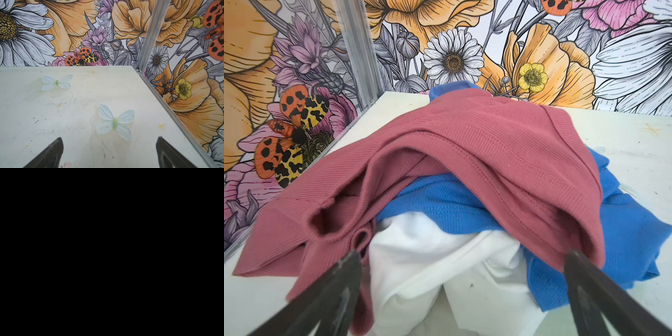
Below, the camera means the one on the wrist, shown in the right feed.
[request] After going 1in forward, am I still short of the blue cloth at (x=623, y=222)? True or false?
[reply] true
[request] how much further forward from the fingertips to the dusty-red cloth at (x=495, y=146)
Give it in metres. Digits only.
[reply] 0.06
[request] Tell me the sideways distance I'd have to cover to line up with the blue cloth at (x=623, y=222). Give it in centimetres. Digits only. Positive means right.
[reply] +13
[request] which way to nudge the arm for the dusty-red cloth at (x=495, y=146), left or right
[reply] right
